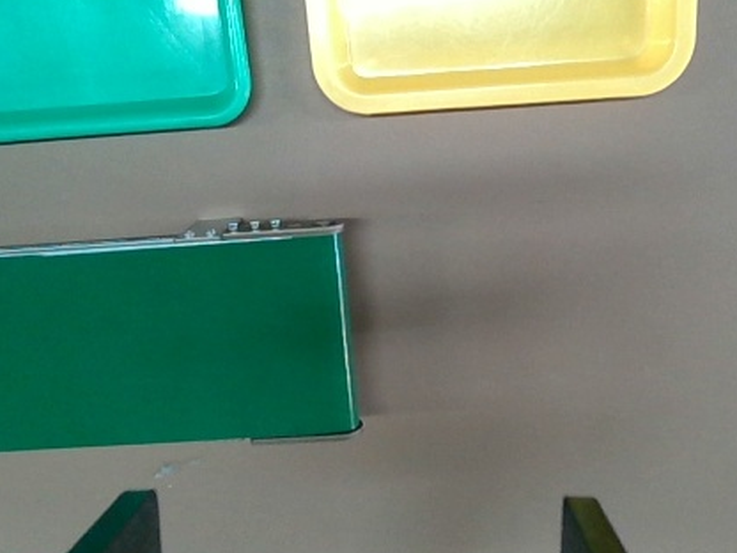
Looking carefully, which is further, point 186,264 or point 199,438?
point 199,438

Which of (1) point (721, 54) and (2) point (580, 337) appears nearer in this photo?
(1) point (721, 54)

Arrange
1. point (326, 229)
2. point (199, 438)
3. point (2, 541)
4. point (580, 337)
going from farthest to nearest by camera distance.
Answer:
point (2, 541), point (580, 337), point (199, 438), point (326, 229)

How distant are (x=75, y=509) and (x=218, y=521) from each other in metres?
0.128

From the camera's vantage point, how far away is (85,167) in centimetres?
53.5

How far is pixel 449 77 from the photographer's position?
0.491 meters

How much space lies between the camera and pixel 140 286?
485 millimetres

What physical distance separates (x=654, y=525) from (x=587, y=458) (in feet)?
0.311

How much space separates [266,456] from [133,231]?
21.9cm

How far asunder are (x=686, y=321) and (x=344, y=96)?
0.325 metres

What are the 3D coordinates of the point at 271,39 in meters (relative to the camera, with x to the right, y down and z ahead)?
(-0.069, -0.171, 0.498)

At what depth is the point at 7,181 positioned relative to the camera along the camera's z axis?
21.35 inches

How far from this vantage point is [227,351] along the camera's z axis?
49.6cm

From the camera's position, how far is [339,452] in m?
0.594

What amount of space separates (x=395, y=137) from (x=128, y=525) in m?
0.411

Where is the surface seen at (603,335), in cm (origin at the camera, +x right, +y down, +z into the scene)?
(19.1, 4.8, 54.8)

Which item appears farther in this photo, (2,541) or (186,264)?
(2,541)

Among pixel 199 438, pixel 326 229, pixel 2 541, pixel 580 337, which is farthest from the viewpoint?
pixel 2 541

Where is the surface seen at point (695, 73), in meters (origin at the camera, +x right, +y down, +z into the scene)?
(0.240, -0.149, 0.485)

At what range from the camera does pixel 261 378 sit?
19.70 inches

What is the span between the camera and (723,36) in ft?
1.560

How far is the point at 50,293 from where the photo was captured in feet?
1.608

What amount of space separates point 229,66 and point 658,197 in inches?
13.22
